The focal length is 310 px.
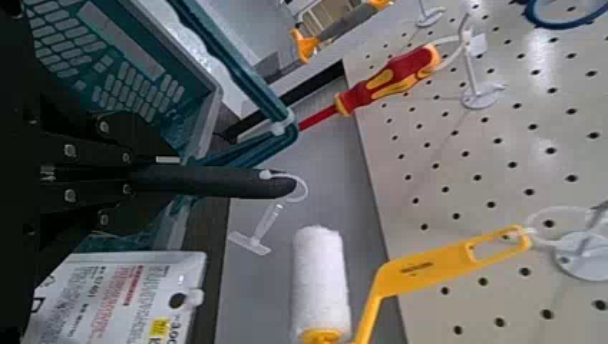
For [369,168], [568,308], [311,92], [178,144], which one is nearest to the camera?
[568,308]

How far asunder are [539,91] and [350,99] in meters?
0.173

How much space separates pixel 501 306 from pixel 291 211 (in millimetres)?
270

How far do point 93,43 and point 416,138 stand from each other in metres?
0.358

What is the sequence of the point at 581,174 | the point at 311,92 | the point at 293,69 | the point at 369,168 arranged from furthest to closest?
the point at 311,92 > the point at 293,69 > the point at 369,168 > the point at 581,174

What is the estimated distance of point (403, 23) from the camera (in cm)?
45.6

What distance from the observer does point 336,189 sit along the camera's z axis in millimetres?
405

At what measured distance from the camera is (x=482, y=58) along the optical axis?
1.115 feet

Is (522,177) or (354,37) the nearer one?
(522,177)

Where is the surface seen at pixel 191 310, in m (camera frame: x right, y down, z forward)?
(-0.068, 0.082, 0.184)

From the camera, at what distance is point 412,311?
253 millimetres

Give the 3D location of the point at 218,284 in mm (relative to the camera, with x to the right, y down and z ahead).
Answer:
(-123, 158, 440)

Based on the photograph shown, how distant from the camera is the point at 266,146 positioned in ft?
0.729

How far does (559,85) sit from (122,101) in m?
0.466

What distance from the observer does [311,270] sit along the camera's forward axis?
218 mm

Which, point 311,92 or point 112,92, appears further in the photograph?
point 311,92

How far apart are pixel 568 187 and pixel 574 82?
0.104 metres

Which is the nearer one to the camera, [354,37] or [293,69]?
[293,69]

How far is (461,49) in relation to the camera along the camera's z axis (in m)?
0.261

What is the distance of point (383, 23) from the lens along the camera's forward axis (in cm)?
48.4

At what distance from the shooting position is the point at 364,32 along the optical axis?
502mm

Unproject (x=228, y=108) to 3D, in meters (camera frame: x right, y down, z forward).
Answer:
(-0.153, -0.132, 0.618)

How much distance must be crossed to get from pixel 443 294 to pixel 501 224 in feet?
0.239
